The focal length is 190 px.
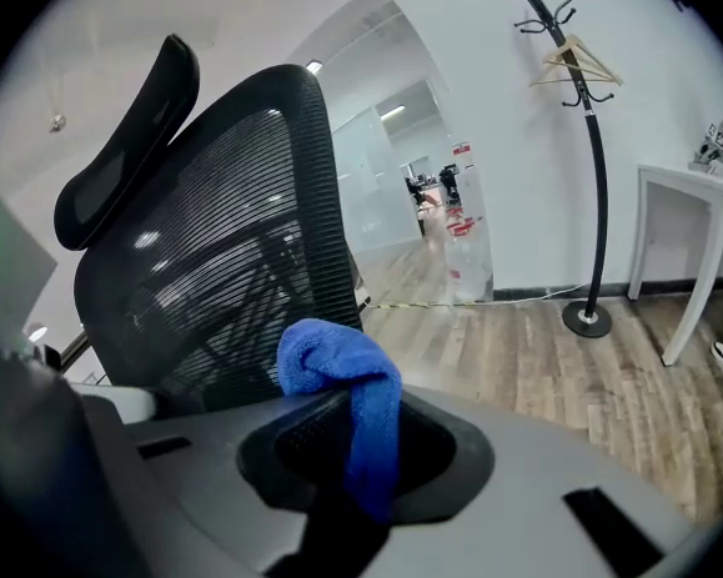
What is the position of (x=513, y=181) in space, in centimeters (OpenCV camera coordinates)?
(78.4, -56.4, 73.8)

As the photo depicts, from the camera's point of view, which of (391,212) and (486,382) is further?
(391,212)

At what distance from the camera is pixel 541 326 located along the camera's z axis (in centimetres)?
79.6

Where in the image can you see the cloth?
(332, 357)

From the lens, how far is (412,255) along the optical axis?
2.507 metres

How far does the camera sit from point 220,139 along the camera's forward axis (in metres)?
0.137

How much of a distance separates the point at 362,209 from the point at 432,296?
2500 millimetres

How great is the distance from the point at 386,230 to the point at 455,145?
1851 millimetres

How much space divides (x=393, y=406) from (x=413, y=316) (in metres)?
1.355

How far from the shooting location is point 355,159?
2.944 m

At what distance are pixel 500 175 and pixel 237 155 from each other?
114.7 centimetres

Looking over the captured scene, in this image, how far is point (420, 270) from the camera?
2016 mm

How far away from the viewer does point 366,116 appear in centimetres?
246.1

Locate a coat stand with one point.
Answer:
(600, 170)

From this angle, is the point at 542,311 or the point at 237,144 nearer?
the point at 237,144

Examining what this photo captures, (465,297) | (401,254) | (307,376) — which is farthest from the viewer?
(401,254)

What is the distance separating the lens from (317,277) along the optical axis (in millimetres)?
148

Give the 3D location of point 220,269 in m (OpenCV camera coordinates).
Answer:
(-0.139, -0.020, 0.162)

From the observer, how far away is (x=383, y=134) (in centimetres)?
250.2

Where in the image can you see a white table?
[714,247]
